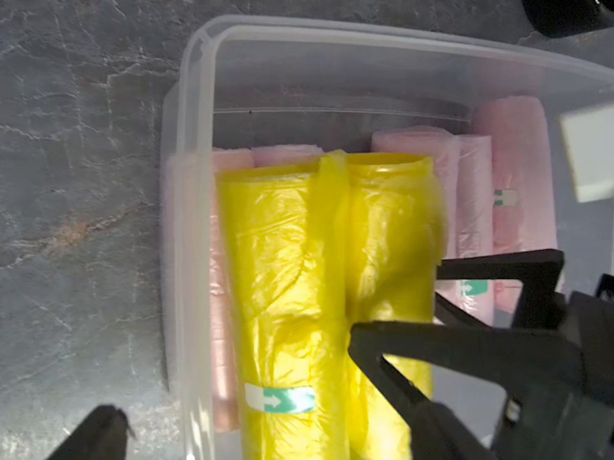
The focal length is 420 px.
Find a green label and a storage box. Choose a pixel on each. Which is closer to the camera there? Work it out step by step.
Green label: pixel (270, 401), depth ≈ 16.6 cm
Storage box: pixel (275, 93), depth ≈ 25.4 cm
Comparison: 16.6 < 25.4
Closer to the camera: green label
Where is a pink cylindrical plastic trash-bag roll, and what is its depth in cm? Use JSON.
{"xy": [512, 120], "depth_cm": 29.3}
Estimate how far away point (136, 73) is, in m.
0.218
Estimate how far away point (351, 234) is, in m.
0.174
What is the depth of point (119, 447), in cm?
10.2
